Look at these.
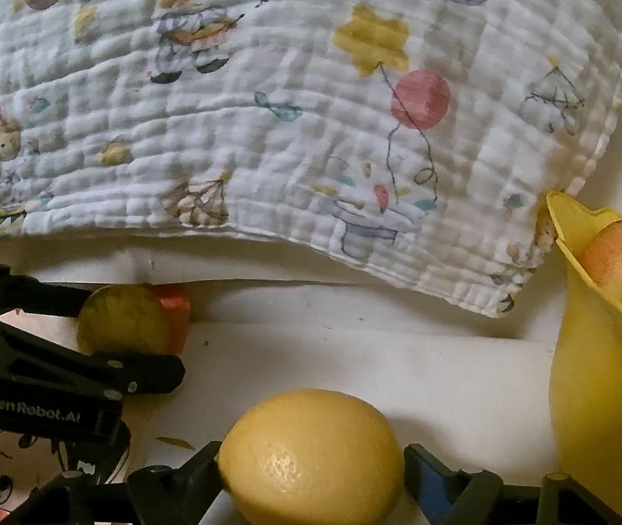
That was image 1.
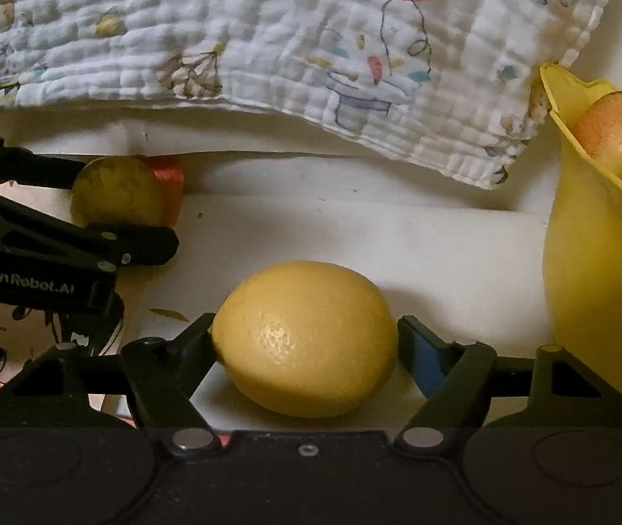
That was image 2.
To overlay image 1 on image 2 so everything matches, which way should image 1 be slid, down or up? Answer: up
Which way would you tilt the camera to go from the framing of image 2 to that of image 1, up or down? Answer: up
